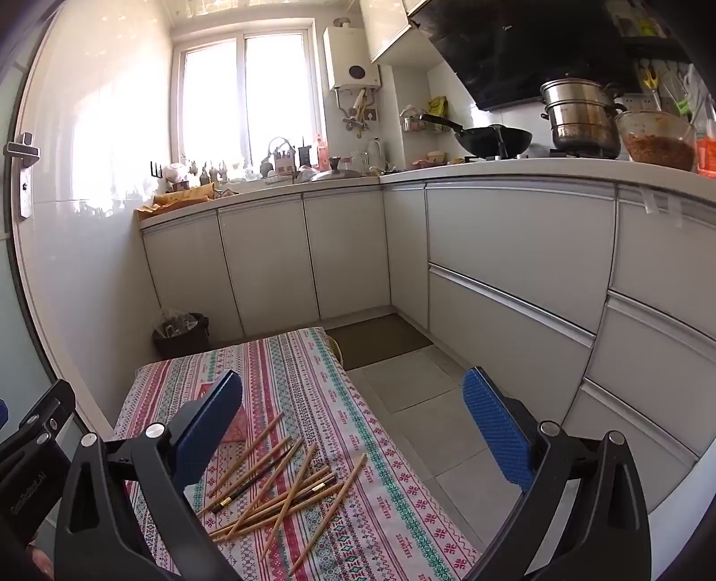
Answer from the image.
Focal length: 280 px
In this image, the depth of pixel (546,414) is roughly 0.59 meters.
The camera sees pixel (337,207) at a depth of 1.27 meters.
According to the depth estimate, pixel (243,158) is 1.59 meters from the camera.
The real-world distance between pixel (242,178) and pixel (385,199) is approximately 0.98 meters.
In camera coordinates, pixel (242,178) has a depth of 1.60 meters.
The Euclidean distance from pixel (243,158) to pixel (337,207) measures 0.90 meters.
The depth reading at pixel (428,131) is 1.46 meters.
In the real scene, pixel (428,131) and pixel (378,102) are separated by 0.45 meters, point to point.
